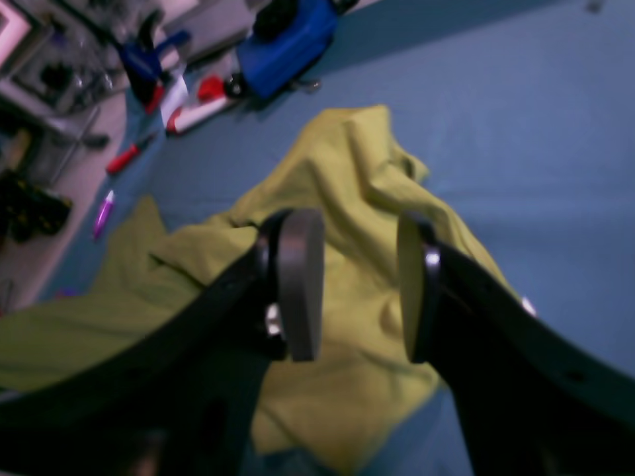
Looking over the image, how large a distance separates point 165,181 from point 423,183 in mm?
358

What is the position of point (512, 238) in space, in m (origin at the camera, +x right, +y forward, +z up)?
(0.117, 0.204, 0.000)

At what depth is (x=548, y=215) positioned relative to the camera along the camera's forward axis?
0.20 meters

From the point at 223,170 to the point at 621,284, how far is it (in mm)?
367

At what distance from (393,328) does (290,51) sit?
11.48 inches

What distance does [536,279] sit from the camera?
0.623 feet

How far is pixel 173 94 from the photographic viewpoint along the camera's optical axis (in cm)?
56.5

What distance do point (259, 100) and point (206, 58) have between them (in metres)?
0.21

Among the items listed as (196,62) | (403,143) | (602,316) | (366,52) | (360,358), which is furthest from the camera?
(196,62)

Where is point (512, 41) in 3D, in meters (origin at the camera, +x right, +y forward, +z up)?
(0.141, 0.246, 0.142)

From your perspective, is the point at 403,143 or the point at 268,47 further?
the point at 268,47

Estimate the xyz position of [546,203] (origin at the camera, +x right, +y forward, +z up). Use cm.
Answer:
(13.4, 19.8, 2.0)

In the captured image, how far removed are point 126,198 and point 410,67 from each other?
0.43 m

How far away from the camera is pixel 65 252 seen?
0.66 metres

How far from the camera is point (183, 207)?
1.433 ft

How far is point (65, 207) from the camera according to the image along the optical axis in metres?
0.73

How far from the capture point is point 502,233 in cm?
20.9

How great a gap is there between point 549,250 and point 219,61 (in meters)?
0.50

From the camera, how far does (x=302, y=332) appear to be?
0.298ft

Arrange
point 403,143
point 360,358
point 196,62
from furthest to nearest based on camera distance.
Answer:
1. point 196,62
2. point 403,143
3. point 360,358

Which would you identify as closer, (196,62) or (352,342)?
(352,342)

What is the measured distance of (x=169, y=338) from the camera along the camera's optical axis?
0.220 feet

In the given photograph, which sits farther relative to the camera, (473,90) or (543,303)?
(473,90)
